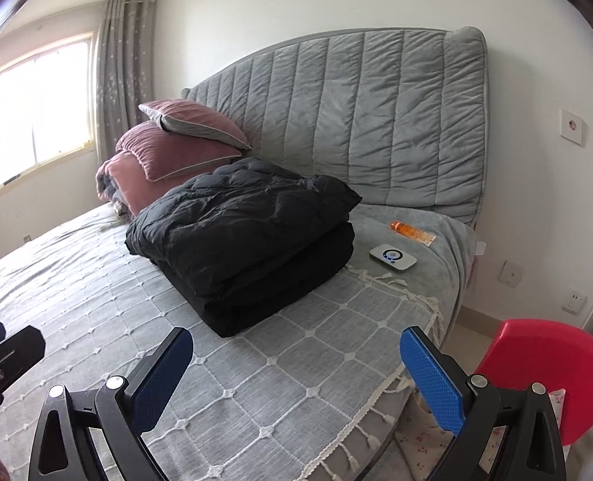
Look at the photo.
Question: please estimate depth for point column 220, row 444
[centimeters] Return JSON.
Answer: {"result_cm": 17.5}

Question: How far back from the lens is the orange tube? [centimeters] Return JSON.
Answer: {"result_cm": 52.4}

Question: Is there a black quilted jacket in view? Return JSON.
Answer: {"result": true}

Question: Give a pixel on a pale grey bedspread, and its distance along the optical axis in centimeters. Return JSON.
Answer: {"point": [93, 296], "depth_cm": 40.7}

